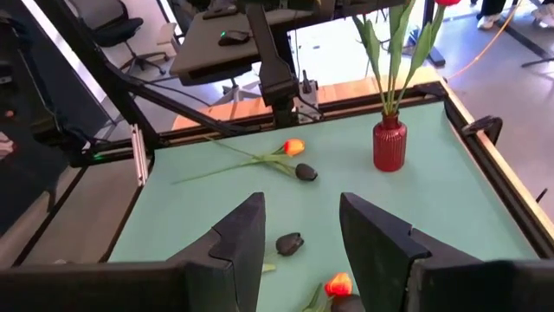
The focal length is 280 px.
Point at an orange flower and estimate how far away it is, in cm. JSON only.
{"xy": [339, 285], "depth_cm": 39.9}
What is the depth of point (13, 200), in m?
1.963
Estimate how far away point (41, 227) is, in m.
1.947
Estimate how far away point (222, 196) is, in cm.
60.6
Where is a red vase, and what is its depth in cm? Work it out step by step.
Pixel: (389, 130)
Endpoints: (373, 142), (405, 142)
Apparent span = 405 - 373 = 32 px
Physical span: about 5.5 cm
Distance = focal length * physical span / apparent span = 280 * 5.5 / 32 = 48.1 cm
